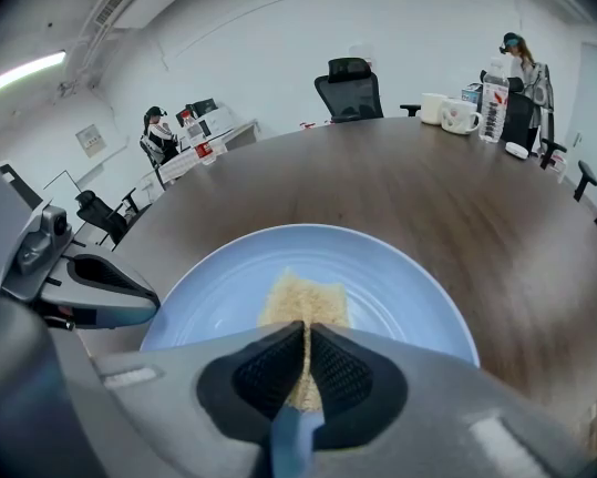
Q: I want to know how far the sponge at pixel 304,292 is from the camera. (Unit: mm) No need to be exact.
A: around 127 millimetres
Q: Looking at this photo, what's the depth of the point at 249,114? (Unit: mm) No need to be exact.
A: around 2228 millimetres
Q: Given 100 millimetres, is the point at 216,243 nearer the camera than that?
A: no
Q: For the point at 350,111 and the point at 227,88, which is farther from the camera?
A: the point at 227,88
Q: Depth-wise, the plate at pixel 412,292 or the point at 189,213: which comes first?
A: the plate at pixel 412,292
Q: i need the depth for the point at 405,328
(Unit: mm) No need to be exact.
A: around 97 millimetres
